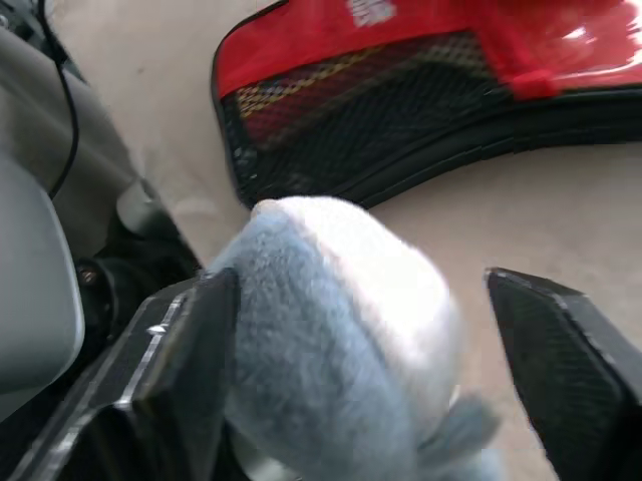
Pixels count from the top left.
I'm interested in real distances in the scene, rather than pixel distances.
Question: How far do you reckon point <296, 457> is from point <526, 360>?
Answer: Best guess: 0.053 m.

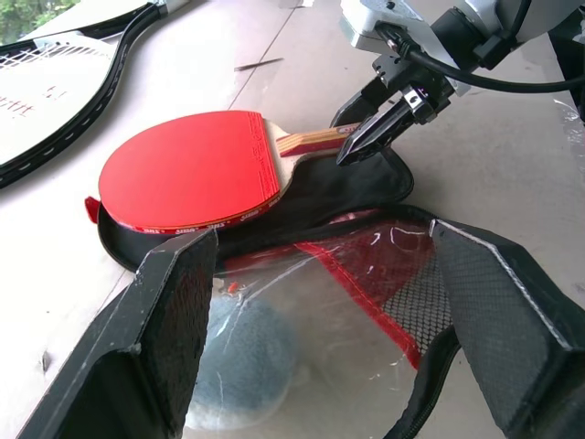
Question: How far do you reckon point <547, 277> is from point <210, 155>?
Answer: Best guess: 0.270 m.

